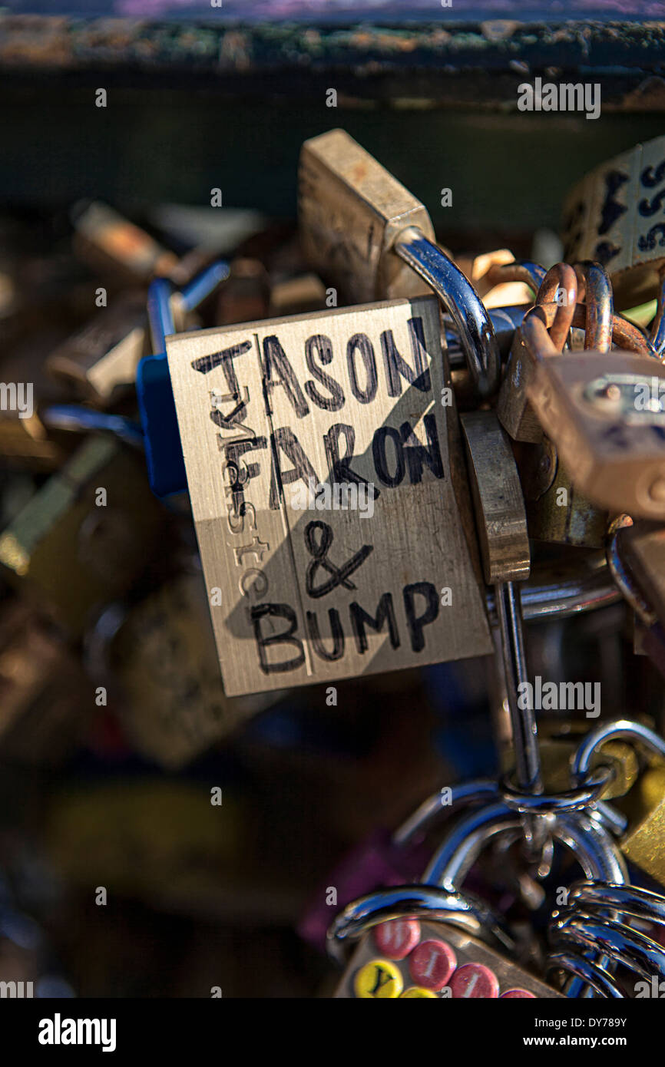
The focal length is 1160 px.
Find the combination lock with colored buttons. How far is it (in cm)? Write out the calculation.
Location: (434, 966)
Endpoints: (352, 957), (560, 993)
Size in the image = sqrt((560 - 352)^2 + (993 - 957)^2) = 211 px
True size ≈ 3.1 cm
Distance from the camera = focal length * true size / size in the image = 1160 * 3.1 / 211 = 17.0 cm
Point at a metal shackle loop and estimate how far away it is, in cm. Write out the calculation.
Location: (511, 823)
Endpoints: (440, 846), (613, 842)
Size in the image = sqrt((613 - 440)^2 + (846 - 842)^2) = 173 px
True size ≈ 2.6 cm
Distance from the camera = focal length * true size / size in the image = 1160 * 2.6 / 173 = 17.4 cm
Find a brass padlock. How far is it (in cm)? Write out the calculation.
Location: (320, 491)
Endpoints: (298, 318), (358, 673)
Size in the image = sqrt((358 - 298)^2 + (673 - 318)^2) = 360 px
True size ≈ 5.2 cm
Distance from the camera = focal length * true size / size in the image = 1160 * 5.2 / 360 = 16.8 cm
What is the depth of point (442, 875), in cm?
17.5
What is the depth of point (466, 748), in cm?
21.6
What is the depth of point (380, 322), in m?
0.17
